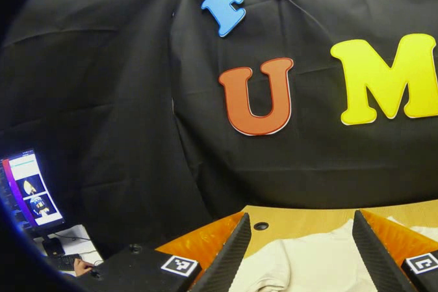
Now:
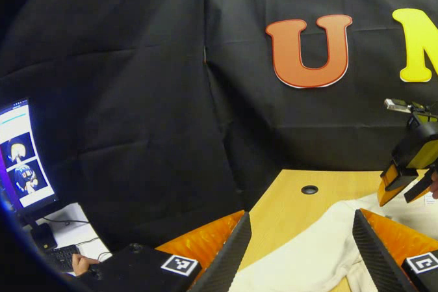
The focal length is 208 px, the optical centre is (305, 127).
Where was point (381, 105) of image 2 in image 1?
[326, 148]
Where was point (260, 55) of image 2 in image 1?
[216, 104]
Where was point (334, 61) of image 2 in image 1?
[279, 108]
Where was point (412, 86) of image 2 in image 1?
[356, 129]
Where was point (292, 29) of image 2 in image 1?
[240, 78]
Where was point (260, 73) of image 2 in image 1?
[217, 122]
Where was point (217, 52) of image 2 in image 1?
[181, 102]
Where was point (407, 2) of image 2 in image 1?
[348, 32]
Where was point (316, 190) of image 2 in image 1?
[267, 226]
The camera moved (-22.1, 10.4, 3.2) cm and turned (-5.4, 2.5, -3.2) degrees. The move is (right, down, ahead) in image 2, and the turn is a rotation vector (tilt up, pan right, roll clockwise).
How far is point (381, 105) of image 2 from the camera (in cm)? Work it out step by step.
In image 1: (326, 148)
Lens distortion: too large to triangulate
Depth by eye ≈ 65.7 cm
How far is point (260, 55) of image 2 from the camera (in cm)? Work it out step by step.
In image 1: (216, 104)
Lens distortion: too large to triangulate
Depth by eye ≈ 73.1 cm
